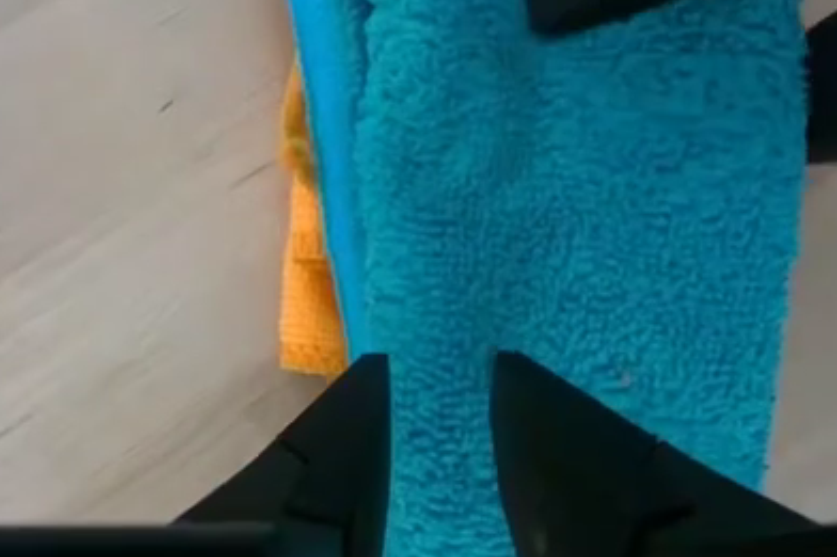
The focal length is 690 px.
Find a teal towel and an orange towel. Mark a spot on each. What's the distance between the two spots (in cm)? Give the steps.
Teal towel: pixel (562, 176), depth ≈ 12.2 cm
Orange towel: pixel (310, 321), depth ≈ 15.1 cm
Gap in the image plane ≈ 5.4 cm
Depth gap = 15.1 − 12.2 = 2.9 cm
Distance = √(gap in the image plane² + depth gap²) = √(5.4² + 2.9²) = 6.1 cm
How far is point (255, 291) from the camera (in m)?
0.157
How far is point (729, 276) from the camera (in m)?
0.125
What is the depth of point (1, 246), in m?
0.149
